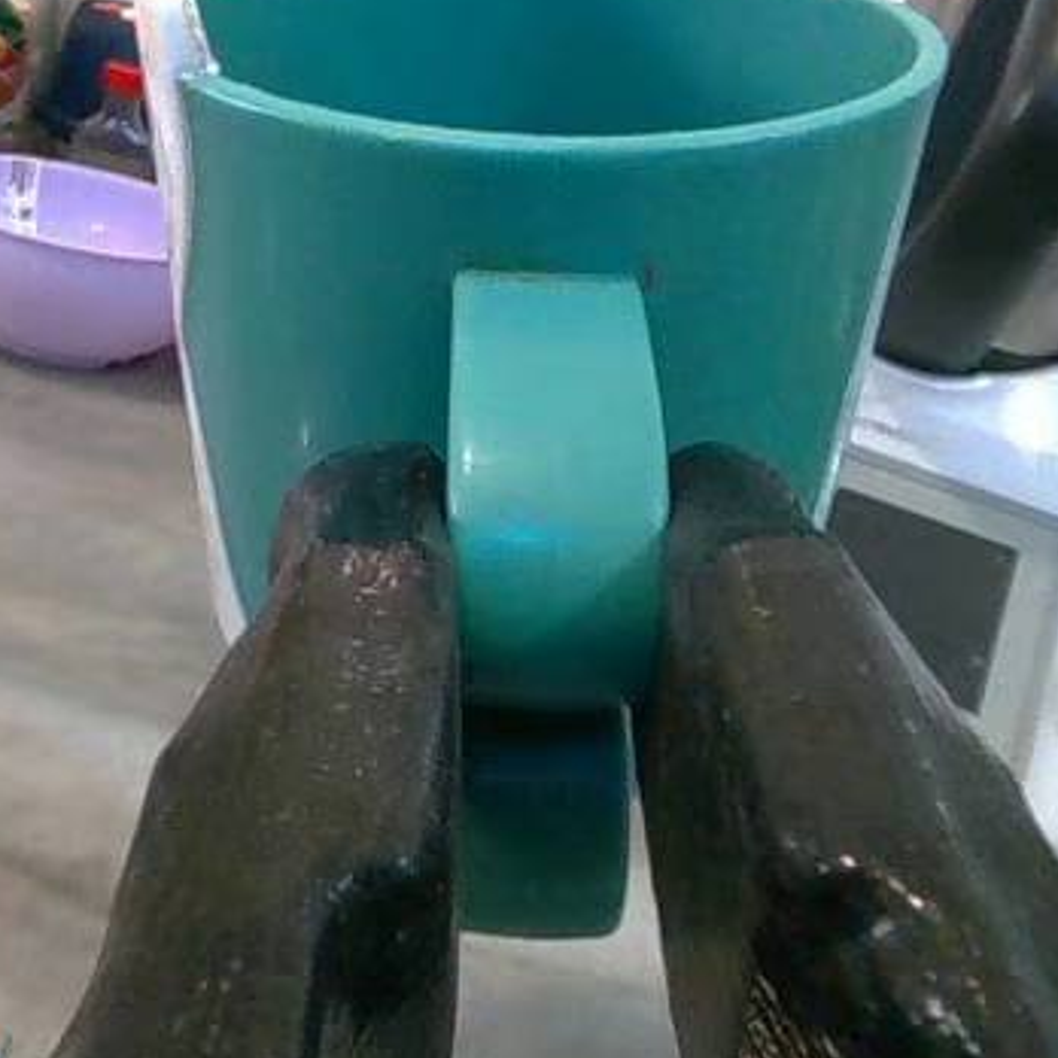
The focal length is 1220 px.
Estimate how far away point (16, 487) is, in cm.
41.4
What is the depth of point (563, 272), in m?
0.10
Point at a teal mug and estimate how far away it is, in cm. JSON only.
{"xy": [539, 211], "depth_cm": 9.5}
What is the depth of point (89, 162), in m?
0.61
